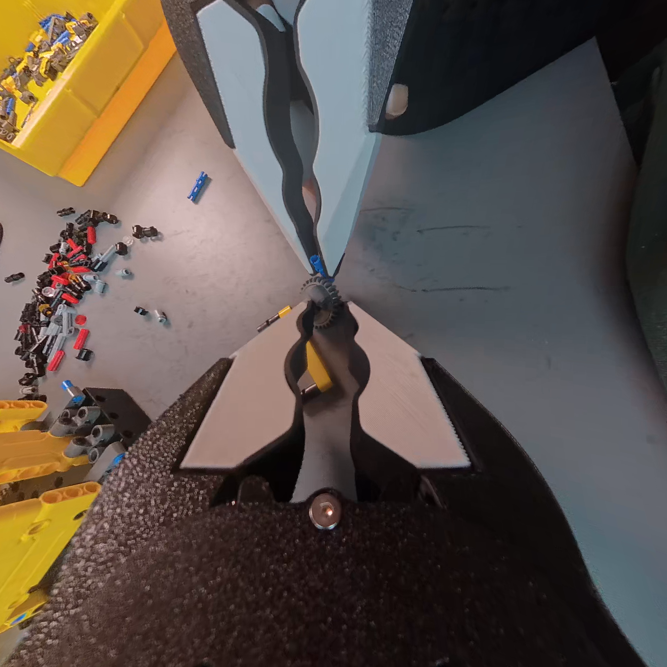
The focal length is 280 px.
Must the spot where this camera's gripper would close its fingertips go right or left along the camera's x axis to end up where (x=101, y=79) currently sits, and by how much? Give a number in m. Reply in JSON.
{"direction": "left", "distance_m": 0.188}

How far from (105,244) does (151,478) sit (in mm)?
253

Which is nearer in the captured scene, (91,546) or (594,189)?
(91,546)

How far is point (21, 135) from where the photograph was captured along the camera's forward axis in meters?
0.21

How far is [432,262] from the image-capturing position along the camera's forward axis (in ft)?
0.51

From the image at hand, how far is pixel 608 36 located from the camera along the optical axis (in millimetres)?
163

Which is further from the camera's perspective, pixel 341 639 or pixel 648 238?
pixel 648 238

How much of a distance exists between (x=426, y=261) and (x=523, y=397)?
8.3 centimetres

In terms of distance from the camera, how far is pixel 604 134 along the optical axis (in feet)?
0.48

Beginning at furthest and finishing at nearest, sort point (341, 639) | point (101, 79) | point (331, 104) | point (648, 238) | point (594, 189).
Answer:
point (101, 79) > point (594, 189) > point (648, 238) > point (331, 104) > point (341, 639)

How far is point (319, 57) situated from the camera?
92 mm

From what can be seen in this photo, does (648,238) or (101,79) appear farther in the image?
(101,79)

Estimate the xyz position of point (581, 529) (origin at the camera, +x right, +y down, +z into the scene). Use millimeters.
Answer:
(99, 79, 112)

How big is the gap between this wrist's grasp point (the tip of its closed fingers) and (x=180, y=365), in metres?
0.11

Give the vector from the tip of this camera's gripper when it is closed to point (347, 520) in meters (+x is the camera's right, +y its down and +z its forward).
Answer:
(0.003, 0.048, -0.102)

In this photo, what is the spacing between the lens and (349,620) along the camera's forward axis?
0.04 metres

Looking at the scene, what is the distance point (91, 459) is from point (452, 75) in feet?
0.94

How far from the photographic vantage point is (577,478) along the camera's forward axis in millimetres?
117

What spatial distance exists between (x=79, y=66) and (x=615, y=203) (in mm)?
370

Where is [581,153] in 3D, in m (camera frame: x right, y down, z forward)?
(0.132, -0.096, 0.149)

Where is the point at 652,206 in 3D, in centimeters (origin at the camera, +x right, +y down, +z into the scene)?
(13.7, -5.4, 12.0)

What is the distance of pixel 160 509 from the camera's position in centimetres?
5.6

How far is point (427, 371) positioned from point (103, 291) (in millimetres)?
253

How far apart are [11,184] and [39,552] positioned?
0.37 m

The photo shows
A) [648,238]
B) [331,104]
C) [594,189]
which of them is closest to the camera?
[331,104]

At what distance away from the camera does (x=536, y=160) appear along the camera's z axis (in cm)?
15.4

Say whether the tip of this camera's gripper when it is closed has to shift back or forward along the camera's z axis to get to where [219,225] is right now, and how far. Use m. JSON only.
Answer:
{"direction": "forward", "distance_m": 0.053}
